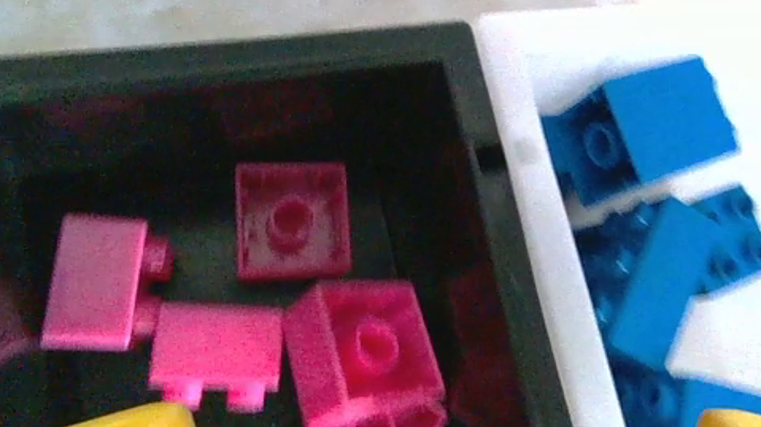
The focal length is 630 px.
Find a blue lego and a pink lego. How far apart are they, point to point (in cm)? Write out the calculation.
Blue lego: pixel (656, 123), depth ≈ 17.6 cm
Pink lego: pixel (293, 205), depth ≈ 18.1 cm
Offset across the image ≈ 10.6 cm
Depth offset = 18.1 - 17.6 = 0.5 cm
Straight-line distance = sqrt(offset across the image^2 + depth offset^2) = sqrt(10.6^2 + 0.5^2) = 10.6 cm
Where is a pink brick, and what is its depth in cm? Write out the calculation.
Position in the image: (102, 305)
Opposite edges: (98, 349), (121, 218)
Apparent span = sqrt((121 - 98)^2 + (349 - 218)^2) = 133 px
Real span ≈ 3.3 cm
Distance = focal length * real span / apparent span = 630 * 3.3 / 133 = 15.6 cm
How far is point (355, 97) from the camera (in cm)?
15.4
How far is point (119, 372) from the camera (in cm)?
17.7
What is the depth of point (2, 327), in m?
0.125
